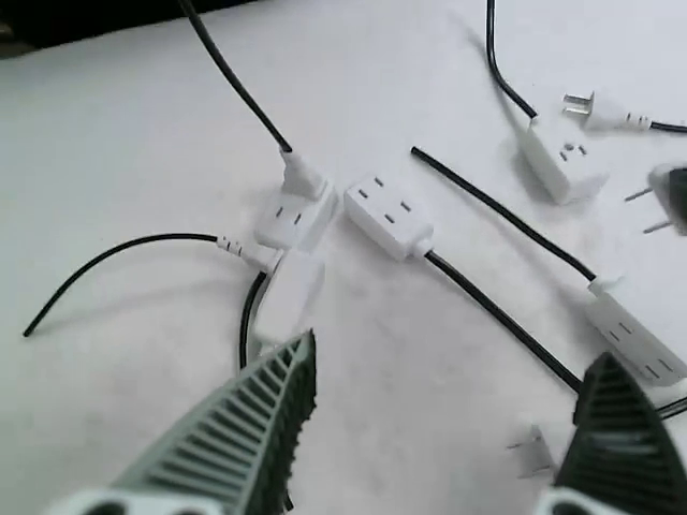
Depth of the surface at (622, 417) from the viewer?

Measured from the camera, the surface at (622, 417) is 9.2 cm away.

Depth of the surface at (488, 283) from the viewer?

Measured from the camera, the surface at (488, 283) is 23.1 cm away.

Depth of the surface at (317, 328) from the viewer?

Measured from the camera, the surface at (317, 328) is 22.7 cm away.

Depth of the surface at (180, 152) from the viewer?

Measured from the camera, the surface at (180, 152) is 27.0 cm away.

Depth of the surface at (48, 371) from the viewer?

Measured from the camera, the surface at (48, 371) is 23.5 cm away.

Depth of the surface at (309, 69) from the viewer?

Measured from the camera, the surface at (309, 69) is 28.3 cm away.

